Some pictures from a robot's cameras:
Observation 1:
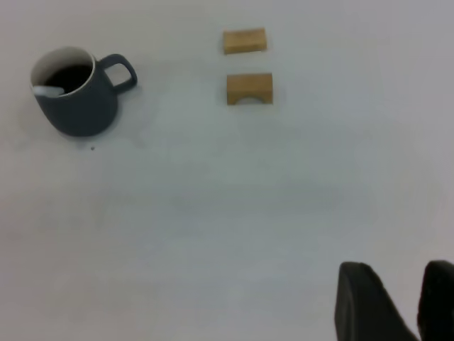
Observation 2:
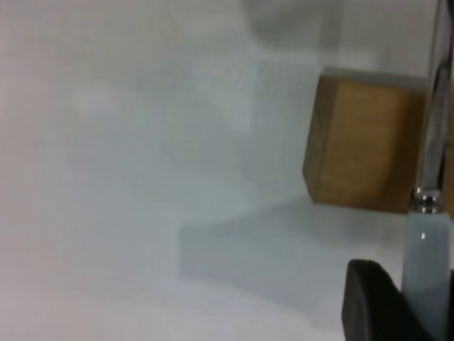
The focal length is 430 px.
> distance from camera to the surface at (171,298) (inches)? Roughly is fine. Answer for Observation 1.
18
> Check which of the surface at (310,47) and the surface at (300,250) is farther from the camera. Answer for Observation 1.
surface at (310,47)
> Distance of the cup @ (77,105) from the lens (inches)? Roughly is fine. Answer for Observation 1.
20
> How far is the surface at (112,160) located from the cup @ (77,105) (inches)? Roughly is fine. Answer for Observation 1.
3
